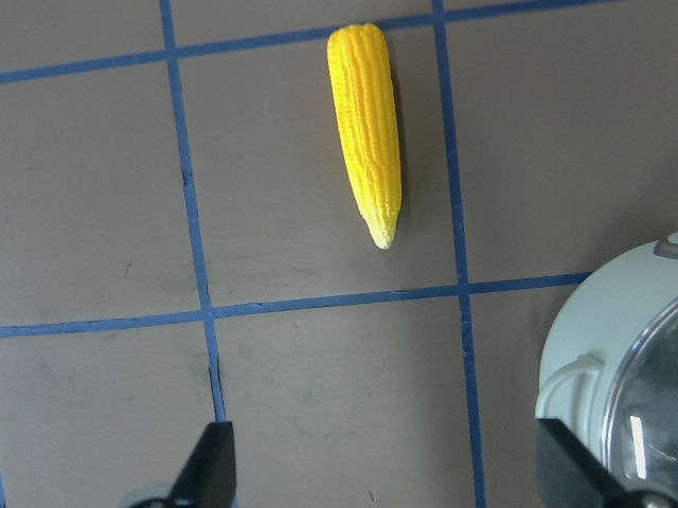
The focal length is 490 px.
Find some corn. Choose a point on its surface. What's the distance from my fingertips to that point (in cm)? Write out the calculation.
Where the fingertips would meet: pixel (379, 431), depth ~ 16.0 cm
Corn: pixel (356, 48), depth ~ 39.8 cm
Forward = object depth - fingertip depth = 39.8 - 16.0 = 23.8 cm
Right of the fingertips ~ -0.1 cm
Down from the fingertips ~ -22.5 cm
Total distance = sqrt(forward**2 + right**2 + down**2) = sqrt(23.8**2 + (-0.1)**2 + (-22.5)**2) = 32.8 cm
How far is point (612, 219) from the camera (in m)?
0.433
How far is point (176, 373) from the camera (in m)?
0.471
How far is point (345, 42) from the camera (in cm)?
40.0
